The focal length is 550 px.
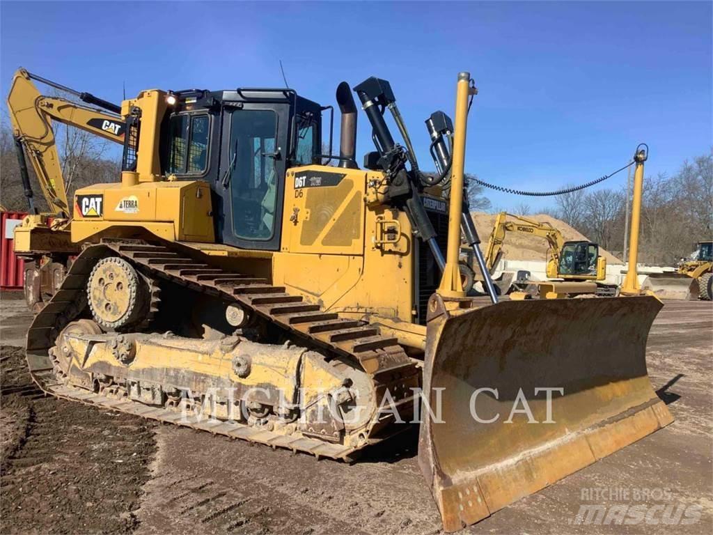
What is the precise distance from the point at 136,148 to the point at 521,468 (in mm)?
5239

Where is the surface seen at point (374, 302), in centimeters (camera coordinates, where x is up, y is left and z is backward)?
(-33, -17, -517)

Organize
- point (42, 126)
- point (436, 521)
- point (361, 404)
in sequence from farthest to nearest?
1. point (42, 126)
2. point (361, 404)
3. point (436, 521)

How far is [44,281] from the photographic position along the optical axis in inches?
292

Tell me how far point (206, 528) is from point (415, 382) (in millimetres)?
1890

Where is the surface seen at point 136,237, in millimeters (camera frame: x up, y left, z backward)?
(326, 2421, -6078)

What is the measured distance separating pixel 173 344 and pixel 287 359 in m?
1.44

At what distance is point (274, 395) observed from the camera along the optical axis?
4.70 metres

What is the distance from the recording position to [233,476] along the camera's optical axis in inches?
163

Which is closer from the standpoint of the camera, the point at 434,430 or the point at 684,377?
the point at 434,430

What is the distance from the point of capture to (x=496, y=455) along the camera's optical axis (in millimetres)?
4055

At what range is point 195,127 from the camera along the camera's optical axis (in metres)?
6.06

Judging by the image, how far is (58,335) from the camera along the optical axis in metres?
6.46

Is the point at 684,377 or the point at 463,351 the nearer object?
the point at 463,351

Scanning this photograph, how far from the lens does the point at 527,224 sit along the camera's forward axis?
72.9 ft

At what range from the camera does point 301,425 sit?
4.57 metres

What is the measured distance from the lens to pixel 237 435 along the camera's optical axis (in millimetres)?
4688

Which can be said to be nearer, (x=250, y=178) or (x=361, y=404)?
(x=361, y=404)

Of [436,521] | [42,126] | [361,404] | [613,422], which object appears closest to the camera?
[436,521]

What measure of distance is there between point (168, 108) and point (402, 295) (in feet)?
11.4

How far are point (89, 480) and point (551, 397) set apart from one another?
3.75 meters

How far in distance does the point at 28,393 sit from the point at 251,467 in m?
3.48

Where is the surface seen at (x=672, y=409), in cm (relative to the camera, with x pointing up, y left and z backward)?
(-169, -375, -654)
